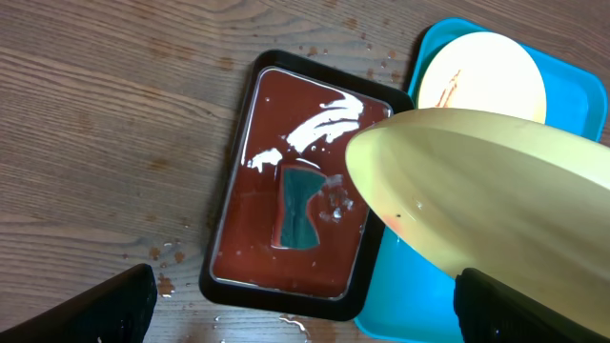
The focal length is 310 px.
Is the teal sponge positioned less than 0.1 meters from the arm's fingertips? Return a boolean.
false
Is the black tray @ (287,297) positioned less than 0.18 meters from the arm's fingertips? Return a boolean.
false
